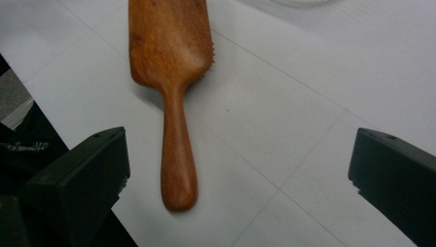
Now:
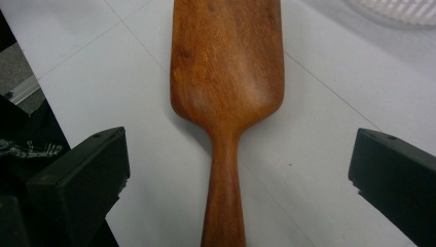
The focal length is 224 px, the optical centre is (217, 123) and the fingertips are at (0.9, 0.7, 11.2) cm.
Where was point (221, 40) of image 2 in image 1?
[163, 24]
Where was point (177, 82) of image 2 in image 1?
[134, 59]
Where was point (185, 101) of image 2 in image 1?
[141, 70]
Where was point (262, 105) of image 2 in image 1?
[196, 64]
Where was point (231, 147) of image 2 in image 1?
[176, 97]
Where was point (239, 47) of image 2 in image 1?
[175, 27]
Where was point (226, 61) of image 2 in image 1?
[167, 37]
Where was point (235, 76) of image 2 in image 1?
[174, 46]
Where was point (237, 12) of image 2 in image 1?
[172, 4]
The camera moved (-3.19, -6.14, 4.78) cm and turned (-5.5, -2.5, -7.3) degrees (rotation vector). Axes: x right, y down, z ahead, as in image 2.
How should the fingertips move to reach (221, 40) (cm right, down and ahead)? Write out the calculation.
In image 1: (163, 24)
Lens distortion: small
Without the rotation = (163, 24) rotated by (5.5, 2.5, 7.3) degrees = (186, -8)
Shift in y = -8 - 40 = -48 px
Pixels from centre = -8 - 123 = -131 px
Depth = (focal length · move down - pixels from centre · move ahead) / shift = (224 · (-6.14) - (-131) · 4.78) / (-48) = (-1375.36 - (-626.18)) / (-48) = -749.18 / (-48) = 15.6 cm
Right of the camera = (x - centre x) · depth / focal length = (221 - 217) · 15.6 / 224 = 0.3 cm
Down from the camera = (y - centre y) · depth / focal length = (40 - 123) · 15.6 / 224 = -5.8 cm
From the fingertips = (right, down, depth) - fingertips = (0.3, -5.8, 15.6) - (0.9, 0.7, 11.2) = (-0.6, -6.5, 4.4) cm
Would the fingertips close on that exact spot? no
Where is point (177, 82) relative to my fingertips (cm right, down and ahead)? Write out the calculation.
In image 1: (134, 59)
Lens distortion: small
Without the rotation = (134, 59) rotated by (5.5, 2.5, 7.3) degrees = (153, 26)
Shift in y = 26 - 82 = -56 px
Pixels from centre = 26 - 123 = -97 px
Depth = (focal length · move down - pixels from centre · move ahead) / shift = (224 · (-6.14) - (-97) · 4.78) / (-56) = (-1375.36 - (-463.66)) / (-56) = -911.7 / (-56) = 16.3 cm
Right of the camera = (x - centre x) · depth / focal length = (177 - 217) · 16.3 / 224 = -2.9 cm
Down from the camera = (y - centre y) · depth / focal length = (82 - 123) · 16.3 / 224 = -3.0 cm
From the fingertips = (right, down, depth) - fingertips = (-2.9, -3.0, 16.3) - (0.9, 0.7, 11.2) = (-3.8, -3.7, 5.1) cm
Would the fingertips close on that exact spot? no
